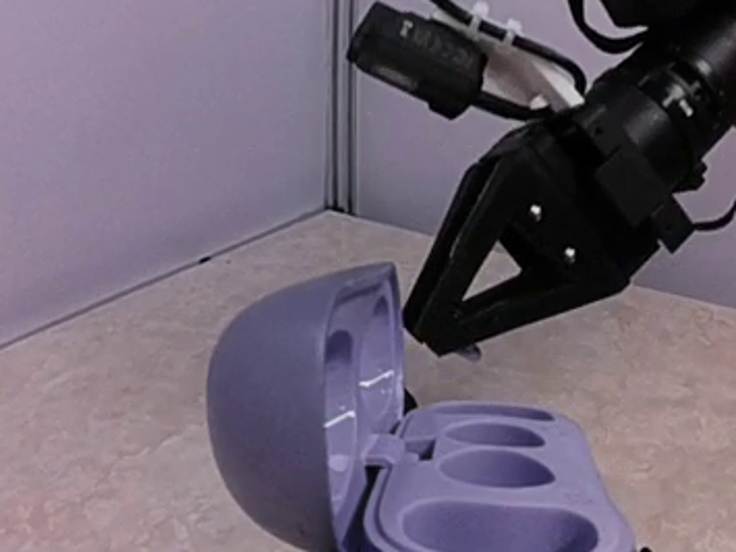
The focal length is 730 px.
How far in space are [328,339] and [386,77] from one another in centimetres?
21.8

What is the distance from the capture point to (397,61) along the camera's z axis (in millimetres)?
276

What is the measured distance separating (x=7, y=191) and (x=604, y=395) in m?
0.541

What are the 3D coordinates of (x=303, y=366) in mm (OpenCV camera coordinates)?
(-7, 10, 78)

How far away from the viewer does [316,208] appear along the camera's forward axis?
3.255 ft

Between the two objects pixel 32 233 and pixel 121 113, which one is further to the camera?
pixel 121 113

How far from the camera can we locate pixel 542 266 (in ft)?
0.915

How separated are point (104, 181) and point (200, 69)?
16.5cm

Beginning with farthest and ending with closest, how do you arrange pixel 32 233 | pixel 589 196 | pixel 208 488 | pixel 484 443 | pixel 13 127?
pixel 32 233, pixel 13 127, pixel 208 488, pixel 589 196, pixel 484 443

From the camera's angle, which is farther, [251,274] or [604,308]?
[251,274]

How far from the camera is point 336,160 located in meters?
0.991

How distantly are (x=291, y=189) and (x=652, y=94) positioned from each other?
0.700 metres

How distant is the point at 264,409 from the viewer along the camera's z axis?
0.257ft

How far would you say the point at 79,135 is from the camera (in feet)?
2.179

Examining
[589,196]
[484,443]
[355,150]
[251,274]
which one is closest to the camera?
[484,443]

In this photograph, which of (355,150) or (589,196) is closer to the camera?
(589,196)

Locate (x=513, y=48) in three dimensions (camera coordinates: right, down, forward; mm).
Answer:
(56, -89, 273)

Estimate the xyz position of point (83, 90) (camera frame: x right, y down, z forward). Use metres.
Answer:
(-0.276, -0.170, 0.654)

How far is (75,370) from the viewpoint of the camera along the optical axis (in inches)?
22.69

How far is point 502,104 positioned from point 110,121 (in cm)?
51.6

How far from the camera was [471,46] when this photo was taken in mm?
275

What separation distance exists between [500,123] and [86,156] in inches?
18.47

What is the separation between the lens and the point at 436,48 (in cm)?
27.2
